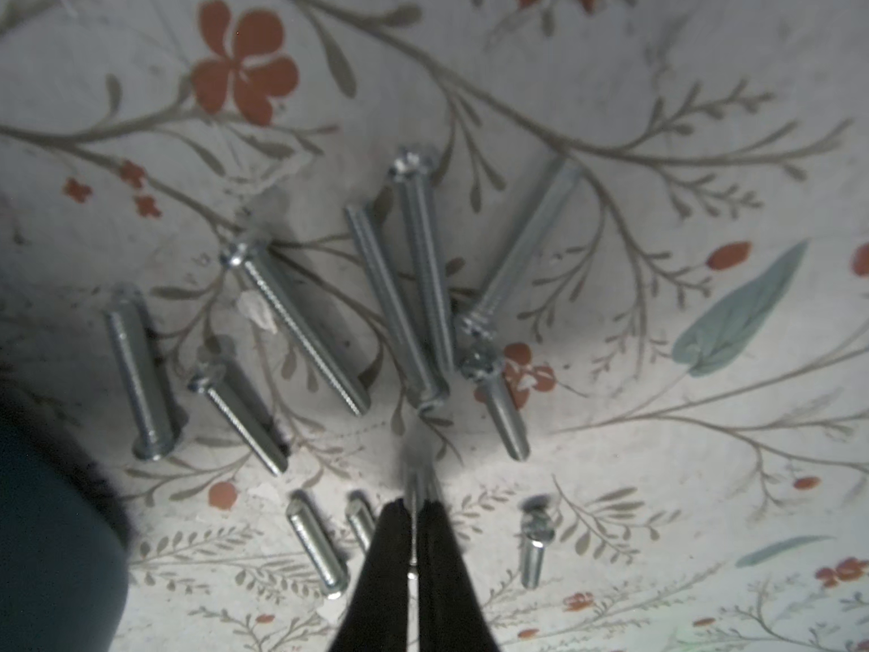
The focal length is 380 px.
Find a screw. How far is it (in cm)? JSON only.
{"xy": [244, 254], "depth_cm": 6.8}
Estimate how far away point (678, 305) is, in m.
0.083
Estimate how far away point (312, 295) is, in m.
0.076
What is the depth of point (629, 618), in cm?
14.8
